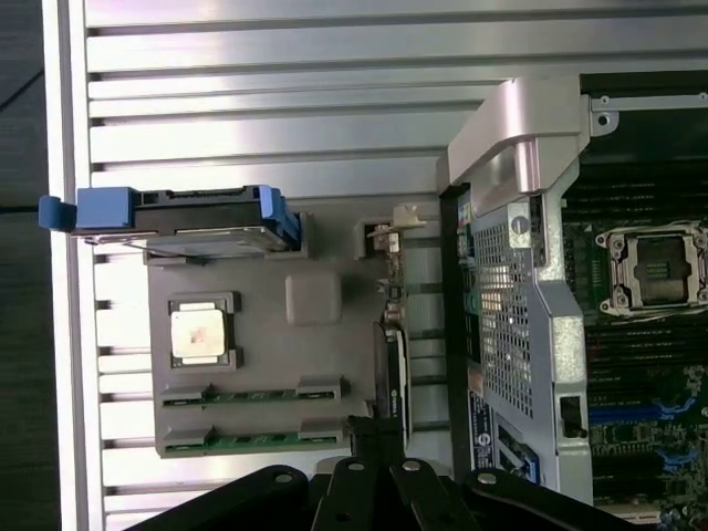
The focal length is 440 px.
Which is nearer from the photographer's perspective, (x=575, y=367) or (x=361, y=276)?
(x=575, y=367)

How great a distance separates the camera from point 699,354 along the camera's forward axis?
0.361m

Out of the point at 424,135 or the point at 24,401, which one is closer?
the point at 424,135

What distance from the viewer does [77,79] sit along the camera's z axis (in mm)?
380

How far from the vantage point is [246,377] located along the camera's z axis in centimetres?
36.6

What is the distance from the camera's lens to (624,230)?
362mm

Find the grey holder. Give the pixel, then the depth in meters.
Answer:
[266, 360], 0.367 meters

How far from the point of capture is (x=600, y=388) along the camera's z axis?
1.180 ft

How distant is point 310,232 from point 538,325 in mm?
190

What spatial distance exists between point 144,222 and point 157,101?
0.213m

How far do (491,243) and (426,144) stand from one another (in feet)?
0.445

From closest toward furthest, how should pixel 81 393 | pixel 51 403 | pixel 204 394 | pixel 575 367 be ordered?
pixel 575 367 < pixel 204 394 < pixel 81 393 < pixel 51 403

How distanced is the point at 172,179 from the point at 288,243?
14.6 centimetres

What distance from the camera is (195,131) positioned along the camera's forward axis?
38.1 cm

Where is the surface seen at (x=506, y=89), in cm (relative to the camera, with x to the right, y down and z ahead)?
(7.7, -9.2, 21.8)

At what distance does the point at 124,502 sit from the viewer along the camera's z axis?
1.215 feet

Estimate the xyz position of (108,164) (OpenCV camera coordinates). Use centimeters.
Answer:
(-21.5, -9.4, 38.1)

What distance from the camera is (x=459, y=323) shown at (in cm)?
36.1
